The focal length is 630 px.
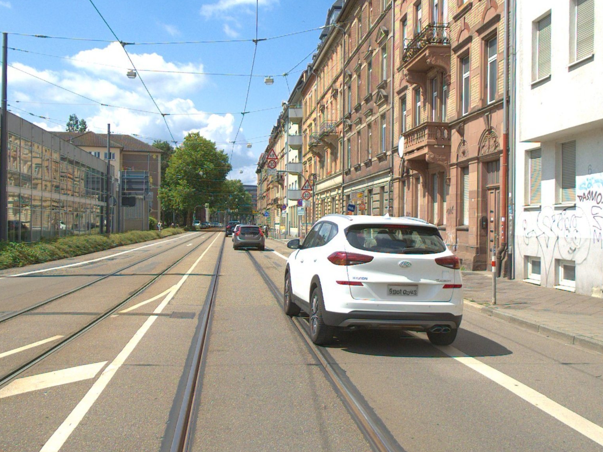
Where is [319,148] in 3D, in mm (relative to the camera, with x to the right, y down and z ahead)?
(1477, -6033, 51762)

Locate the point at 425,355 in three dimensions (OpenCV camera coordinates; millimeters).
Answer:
(1474, 1474, 7603)

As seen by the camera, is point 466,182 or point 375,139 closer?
point 466,182

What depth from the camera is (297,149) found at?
234 ft

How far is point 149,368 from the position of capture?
6.67 meters

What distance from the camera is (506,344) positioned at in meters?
8.54

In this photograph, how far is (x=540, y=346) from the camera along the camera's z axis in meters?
8.49

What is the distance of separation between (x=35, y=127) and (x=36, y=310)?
31676 mm

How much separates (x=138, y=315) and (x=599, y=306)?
27.8 feet

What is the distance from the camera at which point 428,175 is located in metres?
25.2

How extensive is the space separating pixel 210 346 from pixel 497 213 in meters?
13.9

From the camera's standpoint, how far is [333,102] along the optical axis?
48.0 metres

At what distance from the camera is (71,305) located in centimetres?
1129

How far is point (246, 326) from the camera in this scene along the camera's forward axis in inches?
365

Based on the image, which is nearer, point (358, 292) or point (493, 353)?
point (358, 292)

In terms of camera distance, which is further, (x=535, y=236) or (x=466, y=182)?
(x=466, y=182)

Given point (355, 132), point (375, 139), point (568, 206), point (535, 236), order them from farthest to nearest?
1. point (355, 132)
2. point (375, 139)
3. point (535, 236)
4. point (568, 206)

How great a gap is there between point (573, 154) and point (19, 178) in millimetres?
31084

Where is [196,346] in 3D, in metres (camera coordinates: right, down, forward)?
(-1.31, 1.43, 7.84)

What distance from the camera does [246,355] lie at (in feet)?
24.0

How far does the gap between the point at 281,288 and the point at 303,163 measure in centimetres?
5034

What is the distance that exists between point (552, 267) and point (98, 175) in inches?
1986

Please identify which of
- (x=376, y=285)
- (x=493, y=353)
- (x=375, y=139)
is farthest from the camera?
(x=375, y=139)
